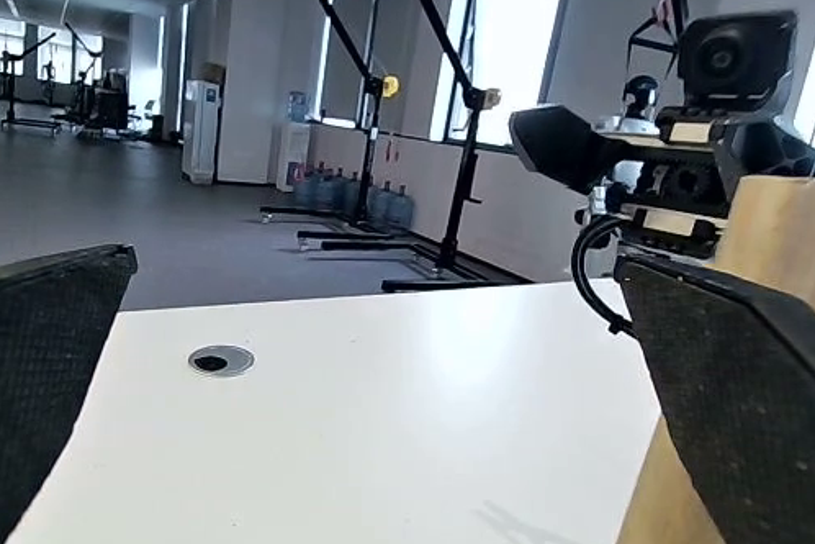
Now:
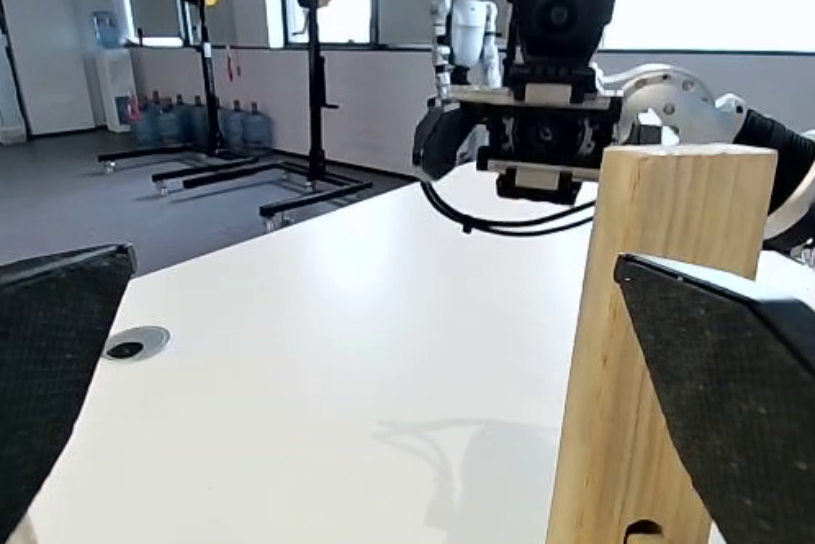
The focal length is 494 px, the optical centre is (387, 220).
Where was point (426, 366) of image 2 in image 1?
[514, 482]
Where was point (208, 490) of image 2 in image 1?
[233, 534]
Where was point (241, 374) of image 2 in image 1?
[308, 421]
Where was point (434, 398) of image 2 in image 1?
[515, 525]
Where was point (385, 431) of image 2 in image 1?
[445, 543]
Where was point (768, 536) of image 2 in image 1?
on the gripper
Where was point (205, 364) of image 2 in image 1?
[277, 400]
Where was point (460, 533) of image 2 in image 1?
out of view
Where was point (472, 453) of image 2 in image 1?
out of view
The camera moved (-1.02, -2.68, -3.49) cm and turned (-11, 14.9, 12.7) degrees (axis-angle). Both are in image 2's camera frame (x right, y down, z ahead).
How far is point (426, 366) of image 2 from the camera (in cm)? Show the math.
Match in image 1: (514, 482)
Lens distortion: small
With the camera's turn undone = (514, 482) rotated by (11, -14.9, -12.7) degrees = (418, 346)
Shift in y = 346 - 366 = -20 px
Pixels from centre = 346 - 220 = 126 px
Depth = (focal length * move down - pixels from centre * move ahead) / shift = (494 * (-2.68) - 126 * (-3.49)) / (-20) = (-1323.92 - (-439.74)) / (-20) = -884.18 / (-20) = 44.2 cm
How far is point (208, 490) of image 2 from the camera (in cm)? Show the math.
Match in image 1: (233, 534)
Lens distortion: small
With the camera's turn undone = (233, 534) rotated by (11, -14.9, -12.7) degrees = (169, 476)
Shift in x = 169 - 208 = -39 px
Pixels from centre = 169 - 387 = -218 px
Depth = (focal length * move right - pixels from centre * move ahead) / shift = (494 * (-1.02) - (-218) * (-3.49)) / (-39) = (-503.88 - 760.82) / (-39) = -1264.7 / (-39) = 32.4 cm
